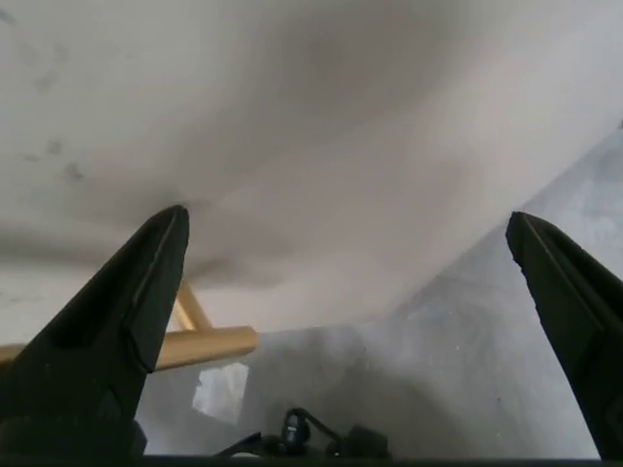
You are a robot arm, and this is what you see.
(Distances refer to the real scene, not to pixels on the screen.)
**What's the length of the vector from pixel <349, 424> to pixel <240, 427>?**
Approx. 219 millimetres.

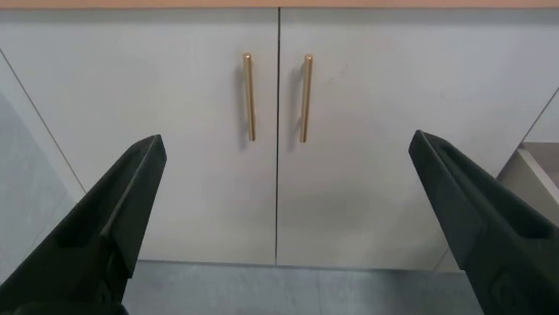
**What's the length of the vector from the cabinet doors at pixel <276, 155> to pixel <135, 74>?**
Approx. 238 millimetres.

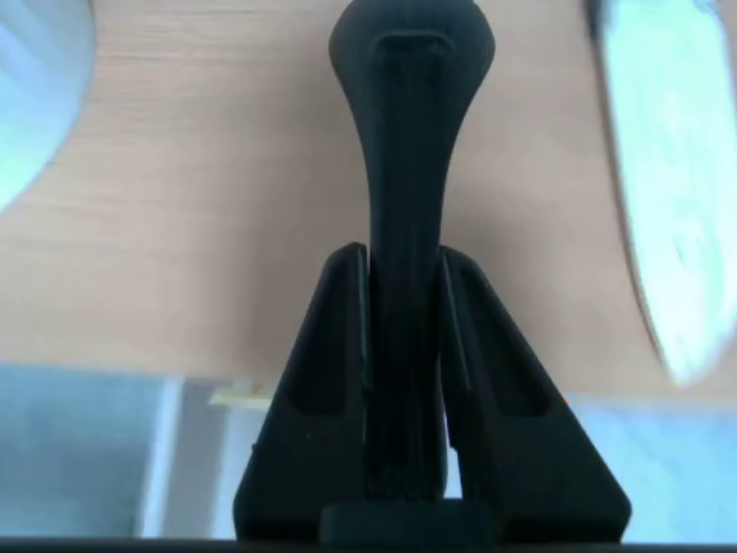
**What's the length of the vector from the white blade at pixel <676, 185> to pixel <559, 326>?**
Approx. 72 millimetres.

